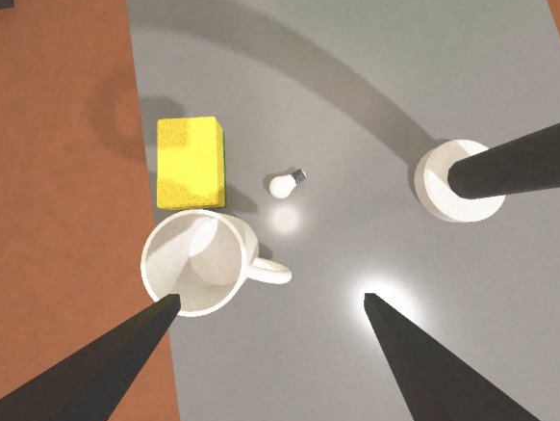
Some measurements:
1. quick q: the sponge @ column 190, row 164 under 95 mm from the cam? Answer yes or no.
no
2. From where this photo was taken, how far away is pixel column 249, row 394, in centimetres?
Its depth is about 22.2 cm.
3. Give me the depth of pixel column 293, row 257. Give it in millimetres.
Estimated at 232 mm.
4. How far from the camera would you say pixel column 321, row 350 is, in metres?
0.223 m, roughly.
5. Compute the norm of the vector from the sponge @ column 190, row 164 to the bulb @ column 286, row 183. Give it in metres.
~0.095 m
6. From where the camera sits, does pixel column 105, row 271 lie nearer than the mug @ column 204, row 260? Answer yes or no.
no
